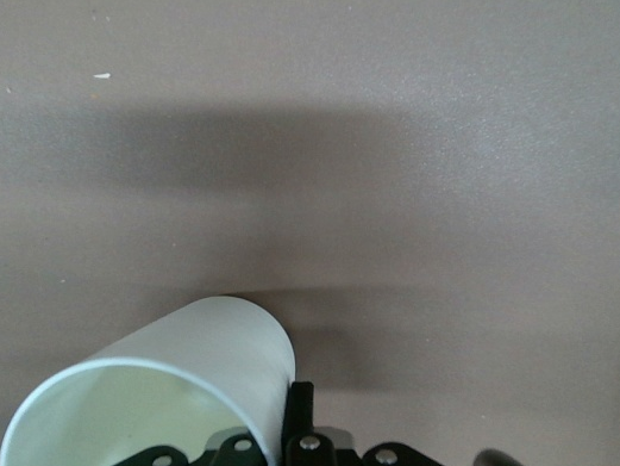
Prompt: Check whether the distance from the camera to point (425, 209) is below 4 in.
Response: No.

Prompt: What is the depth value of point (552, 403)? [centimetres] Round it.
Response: 18 cm.

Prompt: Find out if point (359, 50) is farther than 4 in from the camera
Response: Yes.

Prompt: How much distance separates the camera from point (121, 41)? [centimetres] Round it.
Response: 17 cm.

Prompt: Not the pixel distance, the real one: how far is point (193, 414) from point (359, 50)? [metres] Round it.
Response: 0.16 m.

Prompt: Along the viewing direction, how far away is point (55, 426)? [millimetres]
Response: 145 mm.

